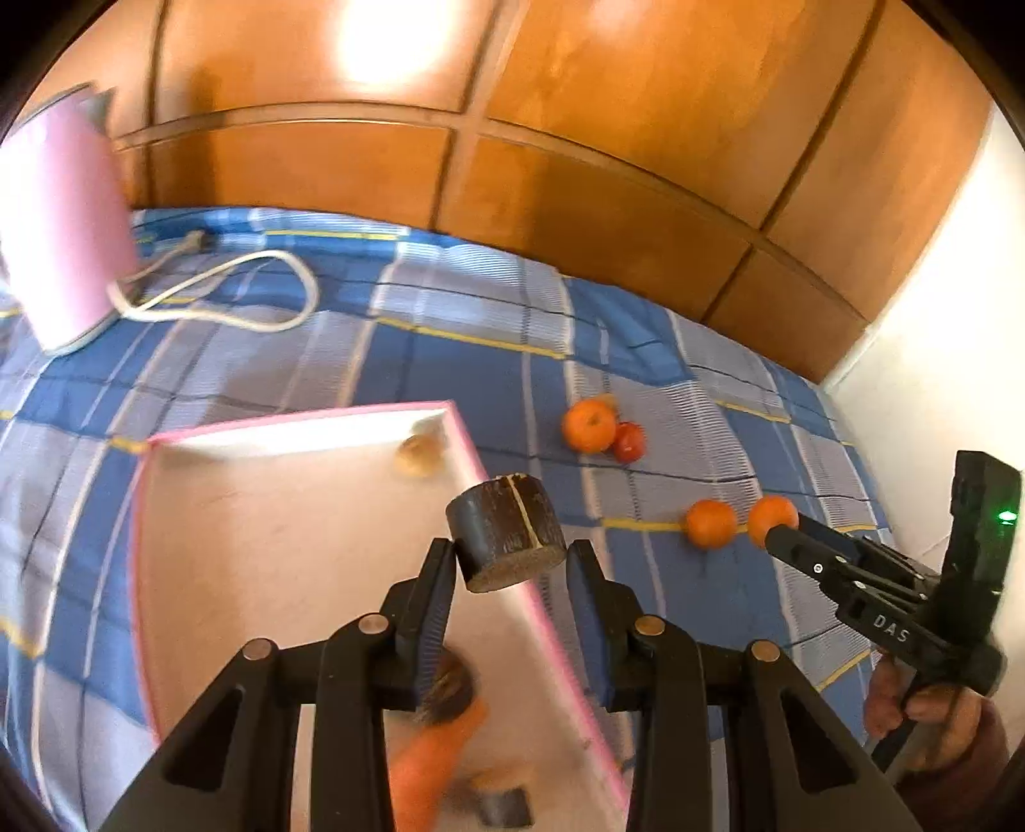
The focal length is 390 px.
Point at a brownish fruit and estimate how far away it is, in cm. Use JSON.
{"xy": [416, 453], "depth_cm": 21.4}
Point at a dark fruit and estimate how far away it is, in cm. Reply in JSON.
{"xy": [448, 694], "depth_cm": 13.6}
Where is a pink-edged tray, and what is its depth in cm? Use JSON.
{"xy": [256, 544], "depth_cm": 16.8}
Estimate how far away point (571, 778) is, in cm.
14.2
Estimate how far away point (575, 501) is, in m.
0.255
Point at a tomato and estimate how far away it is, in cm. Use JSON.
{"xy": [629, 441], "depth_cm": 27.5}
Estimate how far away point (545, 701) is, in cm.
16.6
